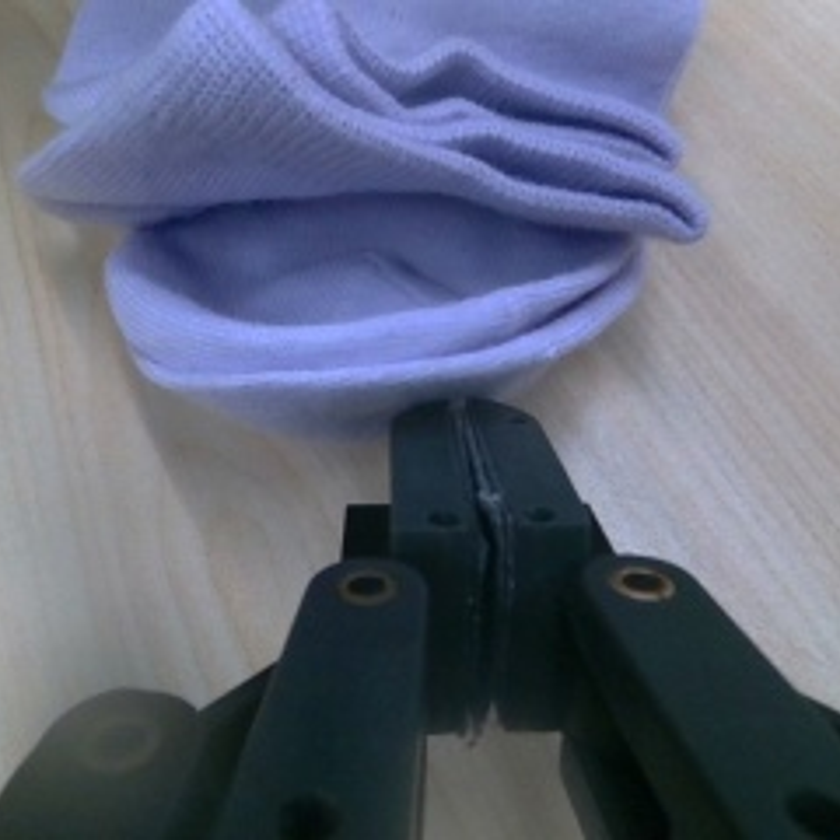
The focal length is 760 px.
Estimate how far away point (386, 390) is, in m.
0.092
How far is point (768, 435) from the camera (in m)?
0.112
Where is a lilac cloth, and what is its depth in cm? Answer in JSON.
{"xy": [379, 166], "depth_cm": 9.1}
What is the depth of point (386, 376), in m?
0.091
